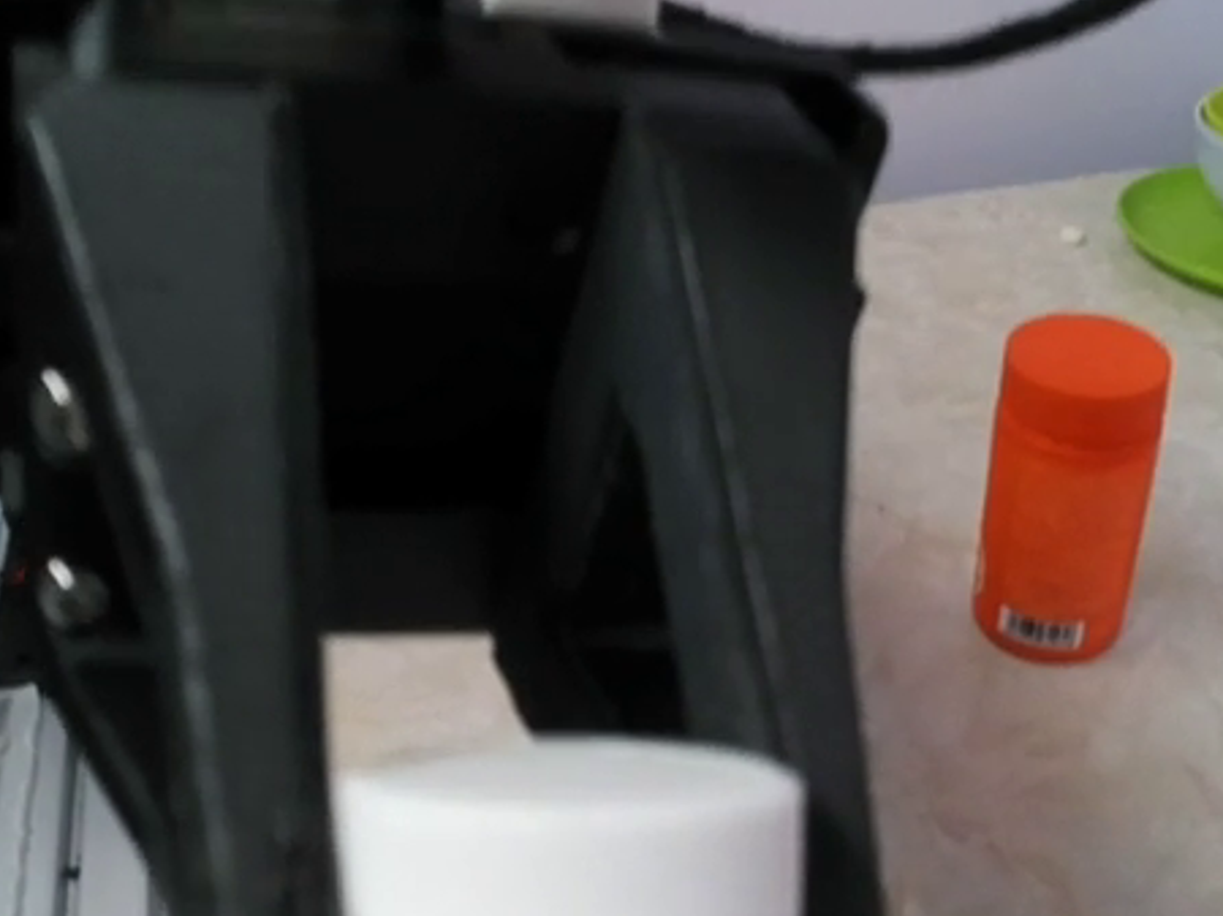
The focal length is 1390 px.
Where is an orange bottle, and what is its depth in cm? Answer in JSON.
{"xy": [1085, 376], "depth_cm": 39.1}
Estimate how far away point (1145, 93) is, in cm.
78.7
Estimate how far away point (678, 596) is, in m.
0.103
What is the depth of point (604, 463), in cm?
12.6
